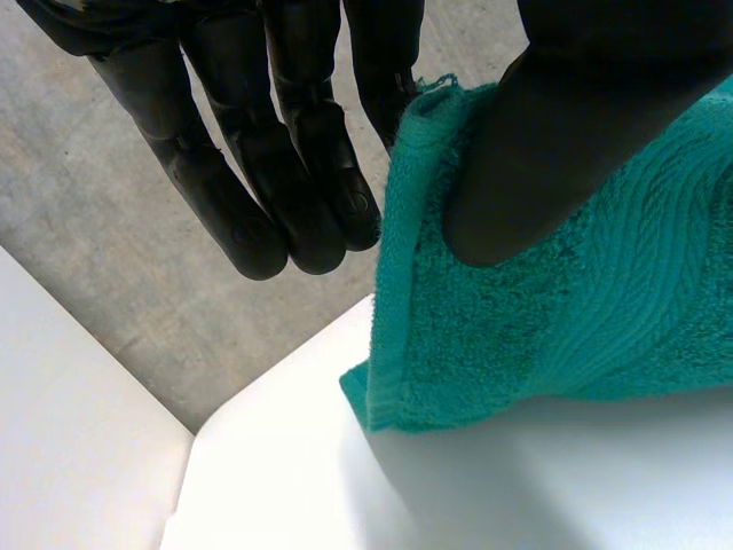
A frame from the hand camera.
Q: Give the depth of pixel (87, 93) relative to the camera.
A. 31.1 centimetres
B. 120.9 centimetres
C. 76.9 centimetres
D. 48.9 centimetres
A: D.
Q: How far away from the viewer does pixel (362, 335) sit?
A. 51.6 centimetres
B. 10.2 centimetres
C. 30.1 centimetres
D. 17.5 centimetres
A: A.
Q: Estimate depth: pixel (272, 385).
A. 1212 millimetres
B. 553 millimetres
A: B.
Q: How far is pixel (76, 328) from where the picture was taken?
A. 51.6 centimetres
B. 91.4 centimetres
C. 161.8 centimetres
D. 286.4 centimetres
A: A.
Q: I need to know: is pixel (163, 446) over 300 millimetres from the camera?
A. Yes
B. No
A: A.
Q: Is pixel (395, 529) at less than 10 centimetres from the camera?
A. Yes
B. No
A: B.
